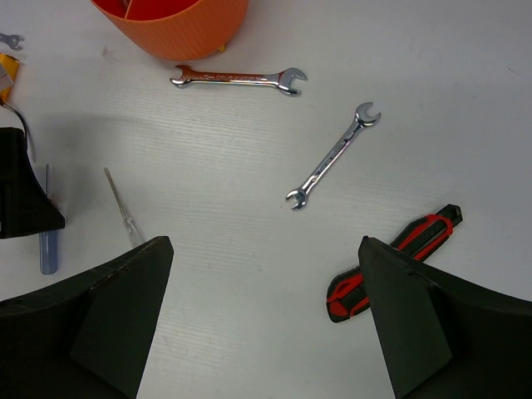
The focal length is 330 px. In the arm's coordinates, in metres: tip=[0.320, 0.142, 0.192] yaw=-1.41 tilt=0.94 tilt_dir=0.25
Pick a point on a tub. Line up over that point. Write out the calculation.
Tub: at (179, 28)
Where the gripper would land: (288, 233)
Error right in the image ≈ -0.089 m
Error up in the image ≈ 0.180 m
Image right, in the arm's axes = (cos(yaw), sin(yaw)) = (cos(-1.41), sin(-1.41)) = (0.160, -0.987)
Image up, in the arm's axes = (-sin(yaw), cos(yaw)) = (0.987, 0.160)
Move = error right × image right + error up × image up = -0.089 × (0.160, -0.987) + 0.180 × (0.987, 0.160) = (0.163, 0.117) m
Goal = tip + move = (0.320, 0.142) + (0.163, 0.117) = (0.483, 0.259) m
Length of the move = √(0.163² + 0.117²) = 0.201 m
Lined up before the move (within 0.02 m)? 0.201 ≥ 0.02, so no
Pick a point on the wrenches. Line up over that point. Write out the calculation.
Wrenches: at (239, 79)
Where the gripper would land: (288, 233)
Error right in the image ≈ -0.051 m
Error up in the image ≈ 0.165 m
Image right, in the arm's axes = (cos(yaw), sin(yaw)) = (cos(-1.41), sin(-1.41)) = (0.160, -0.987)
Image up, in the arm's axes = (-sin(yaw), cos(yaw)) = (0.987, 0.160)
Move = error right × image right + error up × image up = -0.051 × (0.160, -0.987) + 0.165 × (0.987, 0.160) = (0.155, 0.077) m
Goal = tip + move = (0.320, 0.142) + (0.155, 0.077) = (0.475, 0.219) m
Length of the move = √(0.155² + 0.077²) = 0.173 m
Lined up before the move (within 0.02 m)? 0.173 ≥ 0.02, so no
